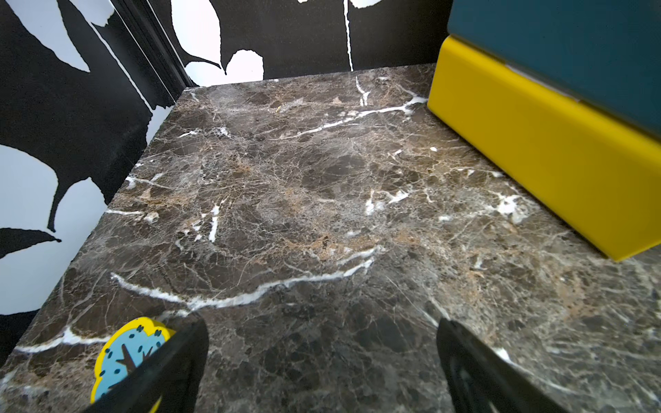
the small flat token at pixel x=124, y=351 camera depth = 153 mm.
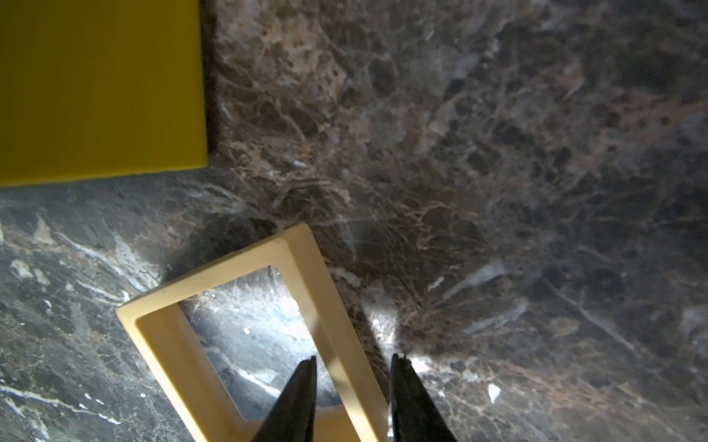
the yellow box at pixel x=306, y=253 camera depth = 89 mm.
